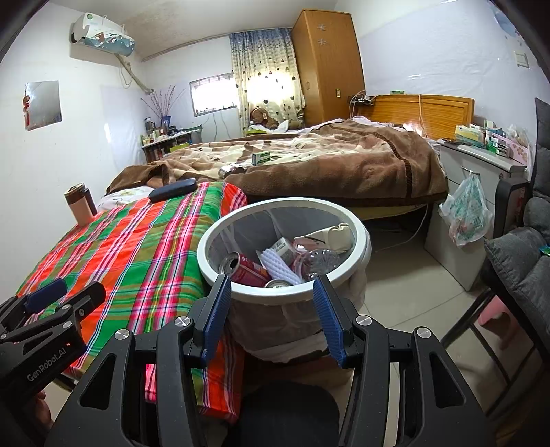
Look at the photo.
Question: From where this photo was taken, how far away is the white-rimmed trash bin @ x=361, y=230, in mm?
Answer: 267 mm

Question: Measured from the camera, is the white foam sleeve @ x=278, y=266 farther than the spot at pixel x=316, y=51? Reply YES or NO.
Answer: NO

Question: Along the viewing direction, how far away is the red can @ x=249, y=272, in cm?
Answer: 30.1 cm

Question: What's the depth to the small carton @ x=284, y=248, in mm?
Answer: 371 mm

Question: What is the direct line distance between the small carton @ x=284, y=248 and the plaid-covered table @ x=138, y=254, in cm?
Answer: 25.4 cm

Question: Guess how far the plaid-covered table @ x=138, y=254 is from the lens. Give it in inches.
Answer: 11.9 in

